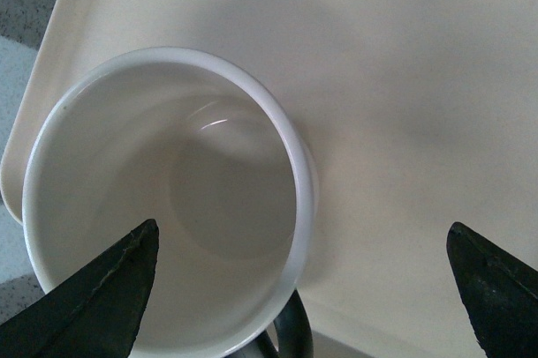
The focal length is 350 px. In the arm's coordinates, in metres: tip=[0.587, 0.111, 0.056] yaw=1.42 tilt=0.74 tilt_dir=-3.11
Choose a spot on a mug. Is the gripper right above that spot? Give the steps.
Mug: at (238, 202)
Where the gripper would land: (302, 231)
Error right in the image: about -0.040 m
Error up in the image: about 0.013 m
Image right, in the arm's axes = (cos(yaw), sin(yaw)) = (cos(1.42), sin(1.42)) = (0.150, 0.989)
Image up, in the arm's axes = (-sin(yaw), cos(yaw)) = (-0.989, 0.150)
Move = error right * image right + error up * image up = -0.040 * (0.150, 0.989) + 0.013 * (-0.989, 0.150) = (-0.019, -0.038) m
Goal = tip + move = (0.587, 0.111) + (-0.019, -0.038) = (0.568, 0.073) m
Length of the move = sqrt((-0.019)^2 + (-0.038)^2) = 0.042 m
Lined up (within 0.02 m)? 0.042 >= 0.02, so no
